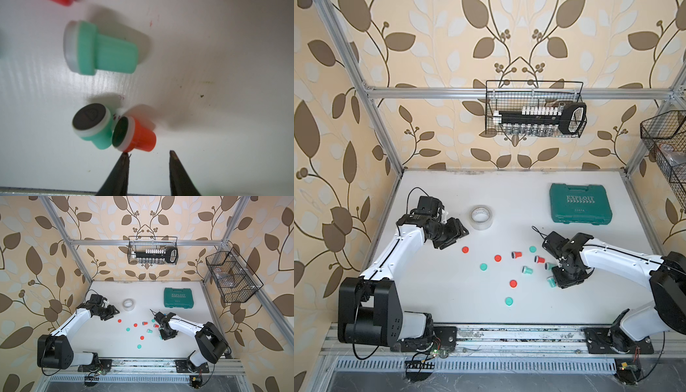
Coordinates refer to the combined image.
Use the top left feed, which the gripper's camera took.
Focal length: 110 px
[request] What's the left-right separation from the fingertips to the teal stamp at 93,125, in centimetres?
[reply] 3.9 centimetres left
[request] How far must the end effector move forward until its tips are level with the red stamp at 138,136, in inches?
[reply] approximately 0.2 inches
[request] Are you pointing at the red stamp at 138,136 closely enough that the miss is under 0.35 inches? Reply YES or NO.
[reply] NO
